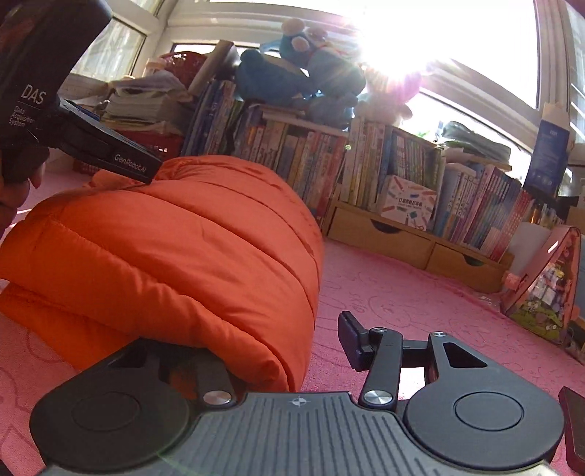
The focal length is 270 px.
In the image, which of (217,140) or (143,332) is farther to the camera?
(217,140)

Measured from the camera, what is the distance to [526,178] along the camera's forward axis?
519 millimetres

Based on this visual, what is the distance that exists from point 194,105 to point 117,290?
0.601 metres

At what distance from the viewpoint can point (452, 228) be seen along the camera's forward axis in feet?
1.849

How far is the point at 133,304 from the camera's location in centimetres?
7.9

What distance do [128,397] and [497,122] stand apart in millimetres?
975

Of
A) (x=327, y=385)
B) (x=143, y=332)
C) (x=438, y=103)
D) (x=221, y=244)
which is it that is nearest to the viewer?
(x=143, y=332)

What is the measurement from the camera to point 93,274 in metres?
0.077

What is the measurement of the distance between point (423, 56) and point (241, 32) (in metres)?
0.552

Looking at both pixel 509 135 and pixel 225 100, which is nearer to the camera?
pixel 225 100

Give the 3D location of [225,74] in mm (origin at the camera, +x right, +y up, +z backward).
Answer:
(-177, 425, -543)

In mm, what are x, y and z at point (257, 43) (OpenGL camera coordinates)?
(-127, 631, -647)

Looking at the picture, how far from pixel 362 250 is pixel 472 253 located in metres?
0.275

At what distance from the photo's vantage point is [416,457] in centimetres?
3.7

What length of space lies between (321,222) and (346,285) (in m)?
0.240

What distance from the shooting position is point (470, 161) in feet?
1.781

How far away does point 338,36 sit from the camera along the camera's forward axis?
592 mm

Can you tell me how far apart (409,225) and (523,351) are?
0.352 m

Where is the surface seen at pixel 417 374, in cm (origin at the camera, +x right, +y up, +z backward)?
(10.6, -11.0, -21.2)

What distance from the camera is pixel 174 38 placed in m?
0.659

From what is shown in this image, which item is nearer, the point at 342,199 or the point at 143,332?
the point at 143,332

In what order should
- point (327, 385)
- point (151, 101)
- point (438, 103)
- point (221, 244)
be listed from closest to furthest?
point (221, 244), point (327, 385), point (151, 101), point (438, 103)

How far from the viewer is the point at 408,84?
545 millimetres
